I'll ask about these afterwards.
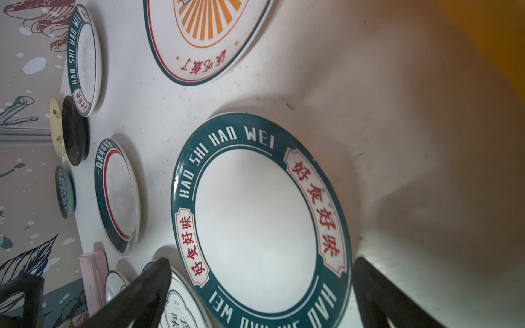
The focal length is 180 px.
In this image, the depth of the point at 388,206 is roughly 0.106 m.
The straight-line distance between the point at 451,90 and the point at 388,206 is 0.062 m.
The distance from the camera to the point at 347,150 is 0.116 m.
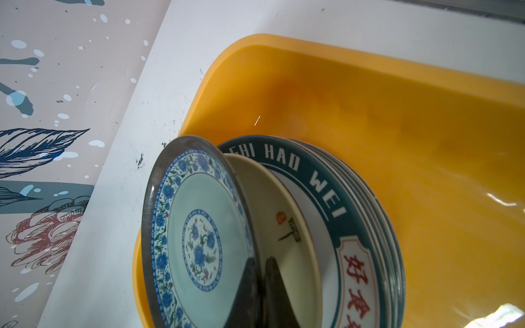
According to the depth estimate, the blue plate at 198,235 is 0.134 m from the camera.
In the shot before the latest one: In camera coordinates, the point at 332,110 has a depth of 0.119 m.
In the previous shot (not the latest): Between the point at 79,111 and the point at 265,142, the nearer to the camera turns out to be the point at 265,142.
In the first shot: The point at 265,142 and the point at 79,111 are 0.449 m apart.
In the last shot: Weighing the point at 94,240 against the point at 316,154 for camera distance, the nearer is the point at 316,154.
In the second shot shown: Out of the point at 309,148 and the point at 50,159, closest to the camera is the point at 309,148.
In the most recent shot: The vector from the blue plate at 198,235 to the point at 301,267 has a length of 0.075 m.
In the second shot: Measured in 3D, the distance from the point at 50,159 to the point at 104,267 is 0.244 m.
